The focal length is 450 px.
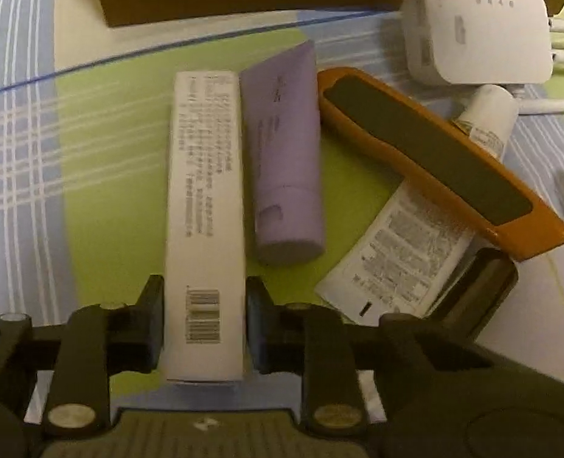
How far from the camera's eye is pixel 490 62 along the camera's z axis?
0.212 metres

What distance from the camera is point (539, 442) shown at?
0.055m

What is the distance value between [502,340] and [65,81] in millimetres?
258

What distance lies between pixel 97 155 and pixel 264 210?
90 millimetres

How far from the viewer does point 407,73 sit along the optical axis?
0.242m

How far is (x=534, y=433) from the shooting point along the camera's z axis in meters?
0.057

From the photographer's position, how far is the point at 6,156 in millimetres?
196

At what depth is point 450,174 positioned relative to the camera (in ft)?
0.598

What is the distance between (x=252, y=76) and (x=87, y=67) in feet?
0.305

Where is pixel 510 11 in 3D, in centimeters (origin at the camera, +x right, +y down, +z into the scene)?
(13.1, -11.3, 20.6)

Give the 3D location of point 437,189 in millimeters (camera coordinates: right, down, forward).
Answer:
(66, -15, 185)

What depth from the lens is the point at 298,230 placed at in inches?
6.68

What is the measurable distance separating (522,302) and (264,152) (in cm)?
14.2

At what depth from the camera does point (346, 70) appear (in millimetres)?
210

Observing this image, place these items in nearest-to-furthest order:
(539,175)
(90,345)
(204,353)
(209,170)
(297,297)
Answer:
(90,345) → (204,353) → (209,170) → (297,297) → (539,175)

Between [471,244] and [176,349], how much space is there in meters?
0.140

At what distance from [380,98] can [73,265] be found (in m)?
0.157

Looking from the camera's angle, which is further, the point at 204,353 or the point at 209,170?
the point at 209,170

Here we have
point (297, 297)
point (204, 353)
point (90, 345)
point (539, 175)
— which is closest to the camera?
point (90, 345)

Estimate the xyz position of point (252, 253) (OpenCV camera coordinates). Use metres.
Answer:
(-0.012, 0.010, 0.191)

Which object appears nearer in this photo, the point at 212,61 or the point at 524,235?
the point at 524,235

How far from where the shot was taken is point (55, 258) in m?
0.181

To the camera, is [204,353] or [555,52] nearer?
[204,353]
